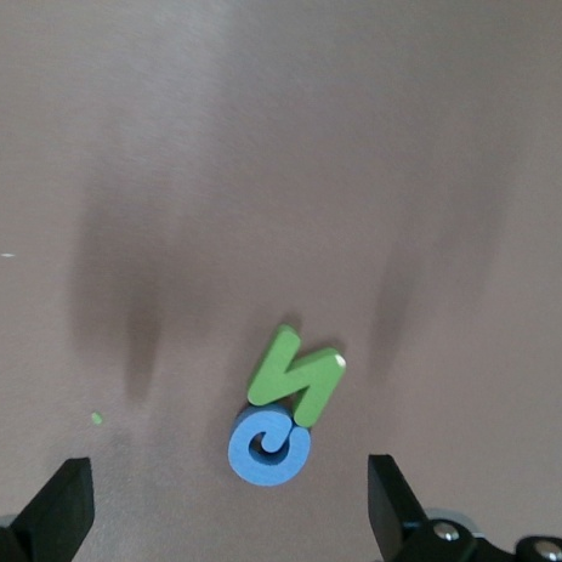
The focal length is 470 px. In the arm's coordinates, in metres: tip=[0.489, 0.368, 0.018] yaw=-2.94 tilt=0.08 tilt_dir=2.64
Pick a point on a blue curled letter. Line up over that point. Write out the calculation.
Blue curled letter: pixel (287, 442)
Where the gripper would land: (230, 442)
Error right in the picture ≈ 0.022 m
Error up in the picture ≈ -0.002 m
Picture right, in the arm's axes = (cos(yaw), sin(yaw)) = (cos(-2.94), sin(-2.94)) = (-0.980, -0.200)
Picture up, in the arm's axes = (-sin(yaw), cos(yaw)) = (0.200, -0.980)
Move = error right × picture right + error up × picture up = 0.022 × (-0.980, -0.200) + (-0.002) × (0.200, -0.980) = (-0.022, -0.002) m
Target = tip + move = (0.489, 0.368) + (-0.022, -0.002) = (0.467, 0.366) m
Distance to move = √((-0.022)² + (-0.002)²) = 0.022 m
Lined up before the move (within 0.02 m)? 0.022 ≥ 0.02, so no
